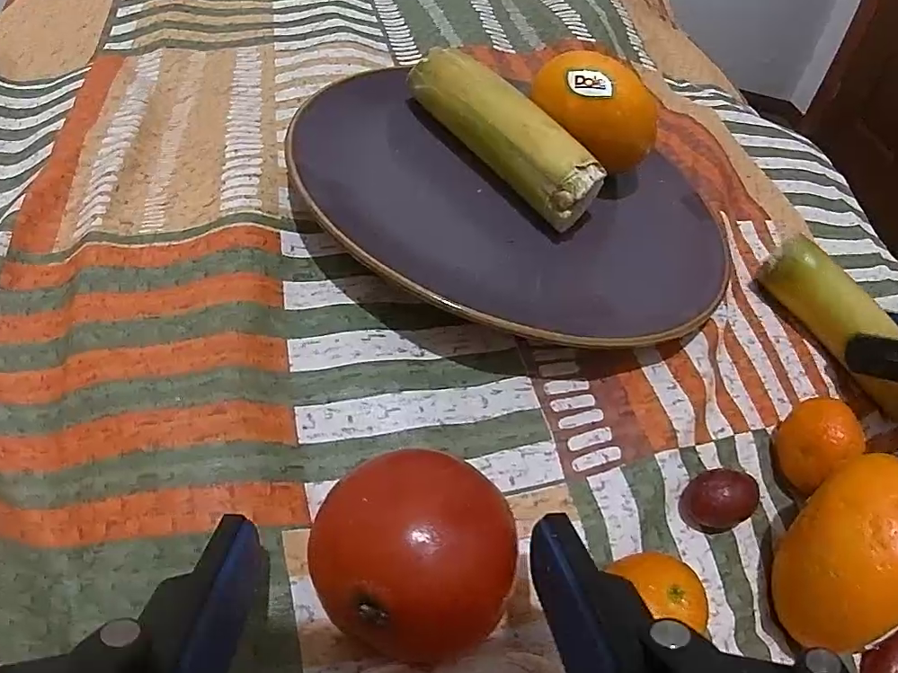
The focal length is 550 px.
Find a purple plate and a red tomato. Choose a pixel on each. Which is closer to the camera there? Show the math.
Purple plate: pixel (404, 196), depth ≈ 20.6 cm
Red tomato: pixel (413, 536), depth ≈ 10.3 cm
Depths: 10.3 < 20.6
Answer: red tomato
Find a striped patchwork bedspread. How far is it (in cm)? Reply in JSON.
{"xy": [64, 330], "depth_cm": 16.4}
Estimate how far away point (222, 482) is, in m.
0.14
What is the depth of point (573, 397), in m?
0.17
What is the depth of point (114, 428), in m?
0.15
